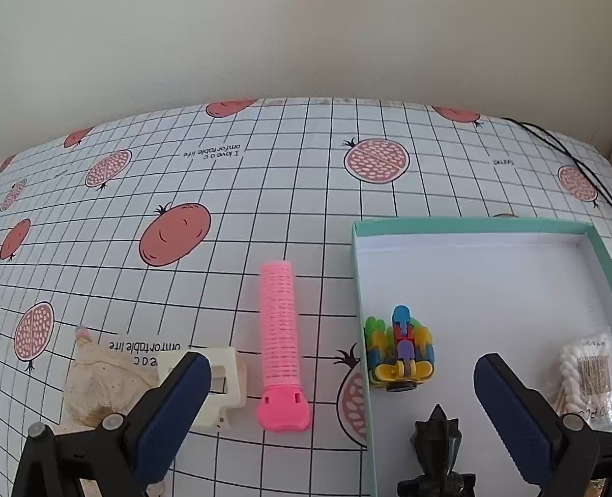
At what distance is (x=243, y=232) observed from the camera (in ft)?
0.796

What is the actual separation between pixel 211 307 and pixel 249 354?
44 mm

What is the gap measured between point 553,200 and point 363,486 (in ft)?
1.014

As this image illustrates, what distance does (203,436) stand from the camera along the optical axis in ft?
0.519

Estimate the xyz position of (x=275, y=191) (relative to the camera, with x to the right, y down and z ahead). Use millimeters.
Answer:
(-26, -49, 266)

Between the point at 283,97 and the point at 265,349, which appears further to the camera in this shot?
the point at 283,97

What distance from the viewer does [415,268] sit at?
0.208m

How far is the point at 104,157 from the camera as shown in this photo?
0.337 meters

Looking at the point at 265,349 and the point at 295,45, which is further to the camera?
the point at 295,45

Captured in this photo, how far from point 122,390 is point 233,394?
0.067 metres

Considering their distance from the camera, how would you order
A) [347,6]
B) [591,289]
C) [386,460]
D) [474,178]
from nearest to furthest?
[386,460] → [591,289] → [474,178] → [347,6]

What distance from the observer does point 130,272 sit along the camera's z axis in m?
0.231

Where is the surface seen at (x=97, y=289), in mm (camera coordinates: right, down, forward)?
(-179, 32, 224)

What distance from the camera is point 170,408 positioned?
75 mm

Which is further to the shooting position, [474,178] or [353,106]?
[353,106]

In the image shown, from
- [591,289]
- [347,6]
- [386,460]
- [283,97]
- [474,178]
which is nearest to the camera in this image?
[386,460]

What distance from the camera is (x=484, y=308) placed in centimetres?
18.6

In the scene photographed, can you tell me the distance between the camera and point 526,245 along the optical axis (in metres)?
0.210

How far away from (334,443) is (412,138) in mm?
287

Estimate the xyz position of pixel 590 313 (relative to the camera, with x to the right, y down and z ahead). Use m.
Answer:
(0.227, 0.050, 0.170)

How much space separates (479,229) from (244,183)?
7.87 inches

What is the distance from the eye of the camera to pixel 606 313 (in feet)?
0.547

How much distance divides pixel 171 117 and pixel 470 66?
400 mm
